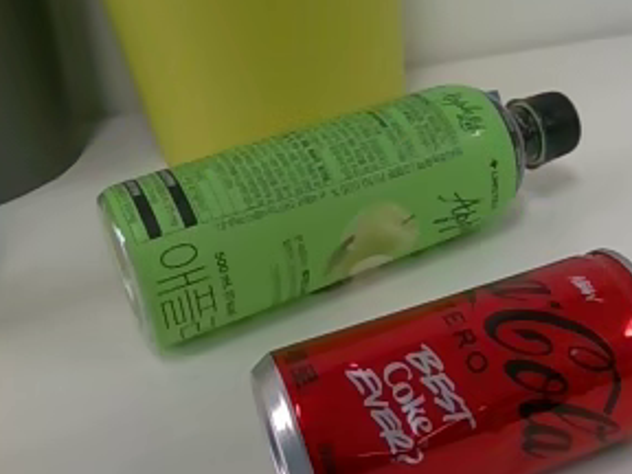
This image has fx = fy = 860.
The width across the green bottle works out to 61 mm.
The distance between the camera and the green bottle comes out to 320 mm.
